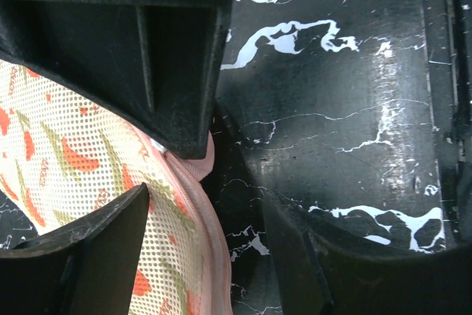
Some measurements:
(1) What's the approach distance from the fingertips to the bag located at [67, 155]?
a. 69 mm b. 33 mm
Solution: b
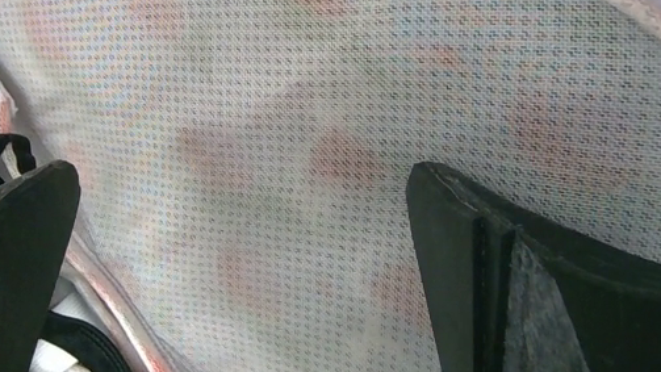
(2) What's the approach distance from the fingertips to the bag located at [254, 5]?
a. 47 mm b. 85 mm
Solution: a
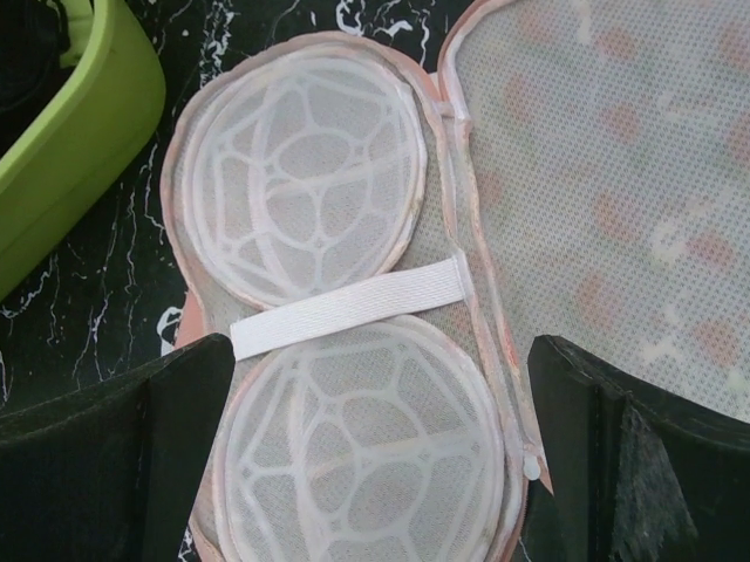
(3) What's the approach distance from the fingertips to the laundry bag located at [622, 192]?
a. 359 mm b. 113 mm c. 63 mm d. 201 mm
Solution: b
